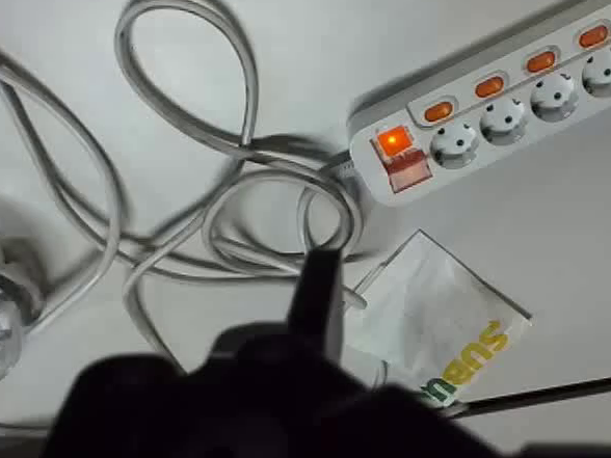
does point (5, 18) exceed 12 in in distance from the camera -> Yes
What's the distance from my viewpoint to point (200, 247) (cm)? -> 66.3 cm
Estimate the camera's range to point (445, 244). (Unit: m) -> 0.668 m
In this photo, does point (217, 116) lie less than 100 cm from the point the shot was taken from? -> Yes
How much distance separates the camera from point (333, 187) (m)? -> 0.610 m
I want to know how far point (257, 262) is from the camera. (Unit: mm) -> 669 mm
